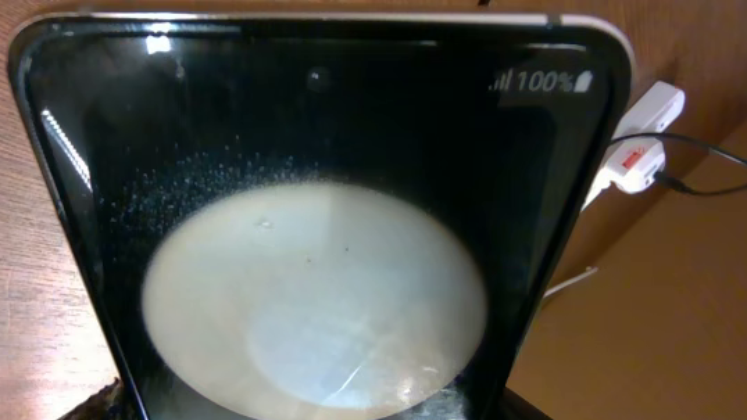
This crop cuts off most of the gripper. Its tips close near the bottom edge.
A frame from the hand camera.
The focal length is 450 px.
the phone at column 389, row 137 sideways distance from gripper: right: 0.4 in
